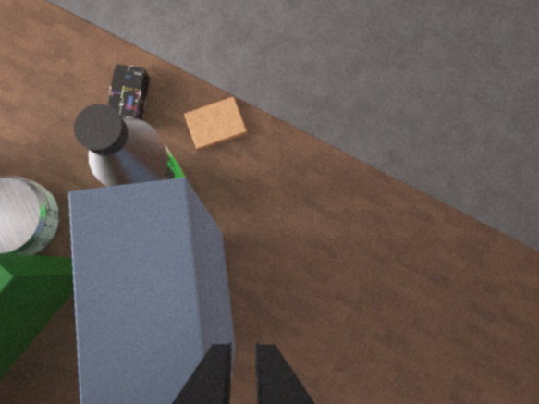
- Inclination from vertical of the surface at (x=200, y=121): 90 deg
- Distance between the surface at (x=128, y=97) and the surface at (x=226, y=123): 11.1cm
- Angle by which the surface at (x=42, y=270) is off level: 90 deg
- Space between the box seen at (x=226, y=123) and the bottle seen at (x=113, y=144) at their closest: 2.8cm
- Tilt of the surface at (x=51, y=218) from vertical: 0 deg
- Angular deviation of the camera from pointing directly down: 11 deg
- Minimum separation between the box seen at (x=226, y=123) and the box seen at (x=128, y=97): 4.8cm
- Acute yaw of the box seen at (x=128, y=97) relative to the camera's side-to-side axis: 82 deg
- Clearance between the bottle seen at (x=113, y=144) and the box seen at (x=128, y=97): 4.4cm
